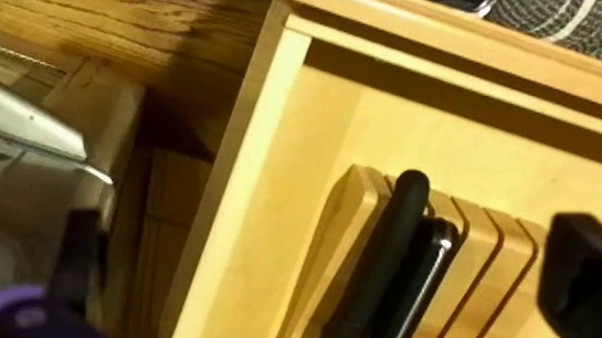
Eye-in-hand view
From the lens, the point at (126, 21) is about 1.24 meters away.
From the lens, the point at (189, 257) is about 0.52 meters away.
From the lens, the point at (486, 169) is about 0.55 meters away.
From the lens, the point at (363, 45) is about 0.44 meters away.
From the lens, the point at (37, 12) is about 1.22 meters away.
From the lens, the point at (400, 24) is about 0.41 meters away.
